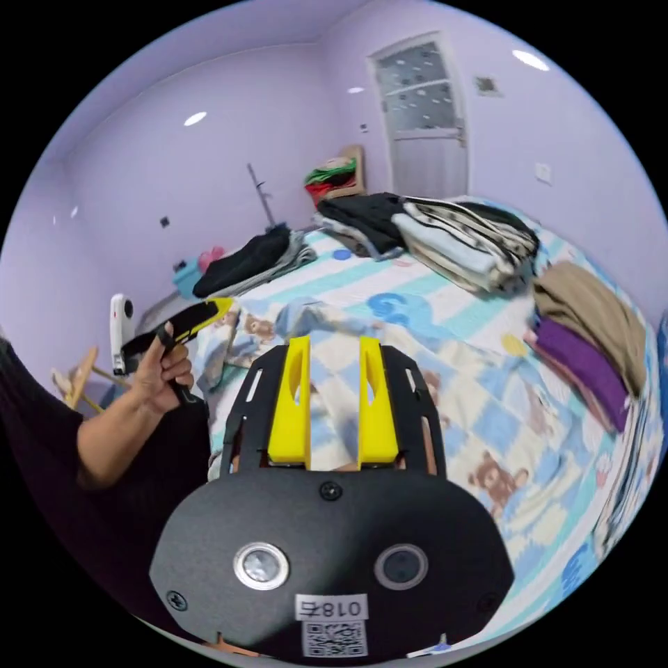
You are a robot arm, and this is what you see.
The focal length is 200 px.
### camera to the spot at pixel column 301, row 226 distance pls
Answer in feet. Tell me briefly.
Around 7.4 ft.

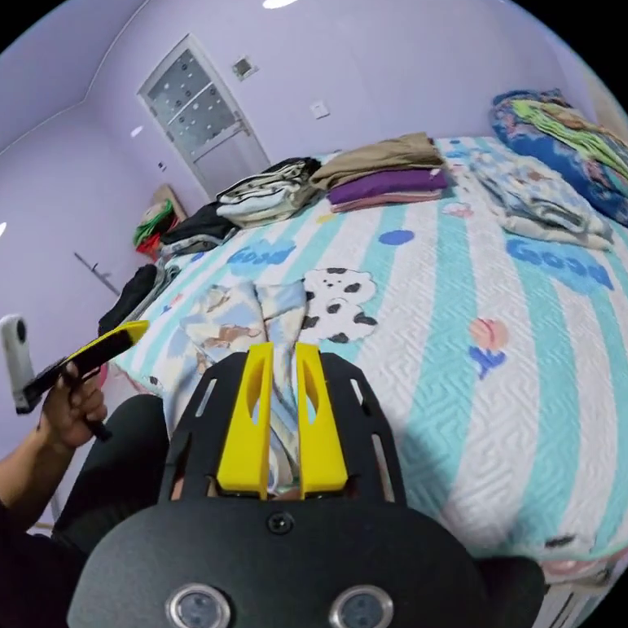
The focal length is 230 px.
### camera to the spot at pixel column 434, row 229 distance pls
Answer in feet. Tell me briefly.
Around 1.4 ft.

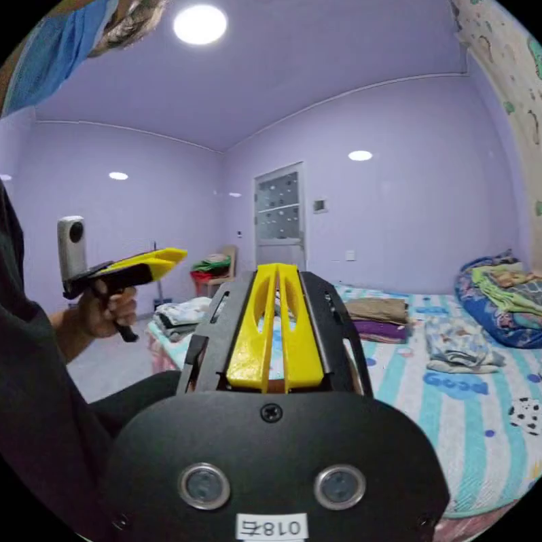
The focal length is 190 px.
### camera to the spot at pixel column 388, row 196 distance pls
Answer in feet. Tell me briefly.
Around 4.8 ft.

